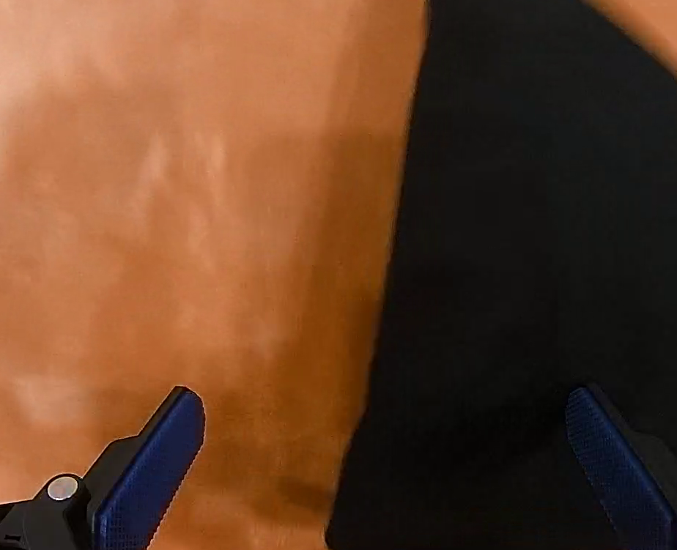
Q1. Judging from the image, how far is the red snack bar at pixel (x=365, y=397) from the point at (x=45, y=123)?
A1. I can't find the red snack bar in this picture.

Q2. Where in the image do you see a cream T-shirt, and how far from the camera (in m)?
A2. I can't find the cream T-shirt in this picture.

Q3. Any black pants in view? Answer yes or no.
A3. yes

